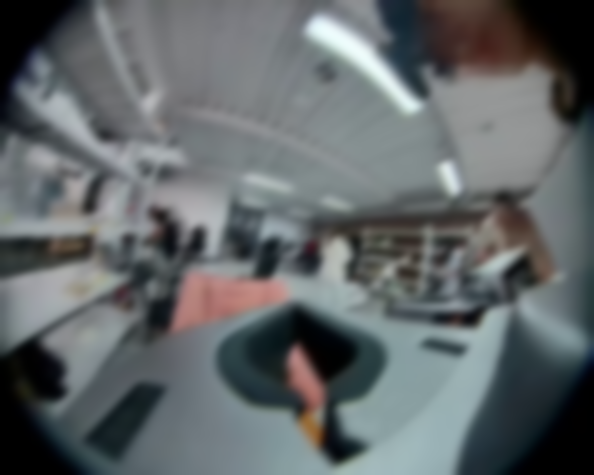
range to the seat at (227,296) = 0.7 metres.
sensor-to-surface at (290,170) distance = 3.3 metres.
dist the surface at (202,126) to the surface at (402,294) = 5.7 metres.
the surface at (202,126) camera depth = 1.9 metres.
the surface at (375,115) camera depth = 1.4 metres.
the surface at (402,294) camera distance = 2.9 metres.
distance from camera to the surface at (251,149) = 2.6 metres.
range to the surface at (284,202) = 5.4 metres.
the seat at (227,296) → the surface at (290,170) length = 3.3 metres.
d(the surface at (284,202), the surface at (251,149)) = 2.8 metres.
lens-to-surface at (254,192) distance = 5.2 metres.
